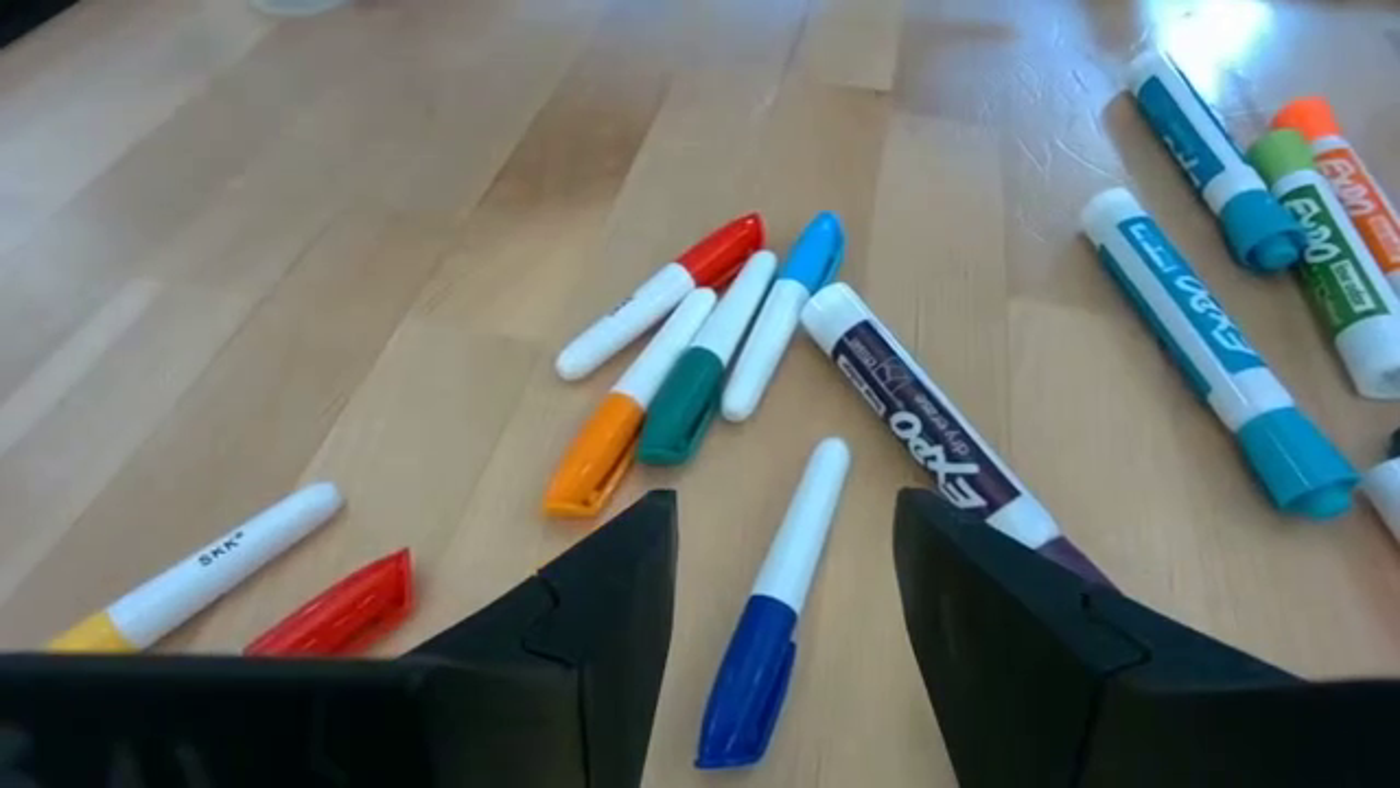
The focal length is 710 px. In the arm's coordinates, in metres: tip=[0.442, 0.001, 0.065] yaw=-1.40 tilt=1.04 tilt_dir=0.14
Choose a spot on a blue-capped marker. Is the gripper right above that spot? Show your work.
Blue-capped marker: pixel (771, 578)
Going straight down, the gripper lands at: (739, 656)
Gap right in the image ≈ 0.008 m
Gap up in the image ≈ 0.019 m
Image right, in the arm's axes = (cos(yaw), sin(yaw)) = (cos(-1.40), sin(-1.40)) = (0.170, -0.985)
Image up, in the arm's axes = (-sin(yaw), cos(yaw)) = (0.985, 0.170)
Move = gap right × image right + gap up × image up = 0.008 × (0.170, -0.985) + 0.019 × (0.985, 0.170) = (0.020, -0.005) m
Target = tip + move = (0.442, 0.001) + (0.020, -0.005) = (0.462, -0.004) m
Length of the move = √(0.020² + (-0.005)²) = 0.021 m
Lined up (within 0.02 m)? 0.021 ≥ 0.02, so no
